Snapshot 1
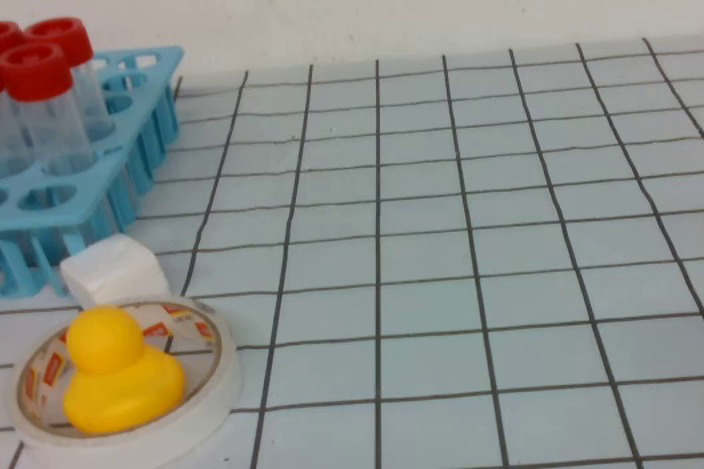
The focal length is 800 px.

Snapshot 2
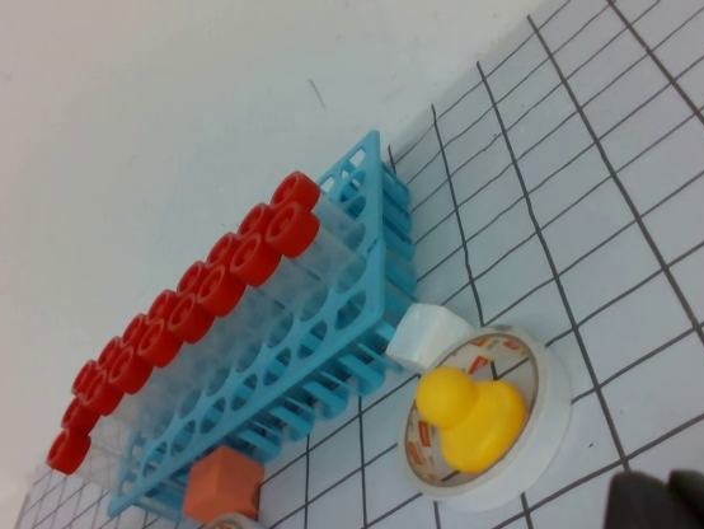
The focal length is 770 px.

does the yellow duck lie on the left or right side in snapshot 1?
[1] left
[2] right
[1]
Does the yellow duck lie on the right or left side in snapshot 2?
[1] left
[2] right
[2]
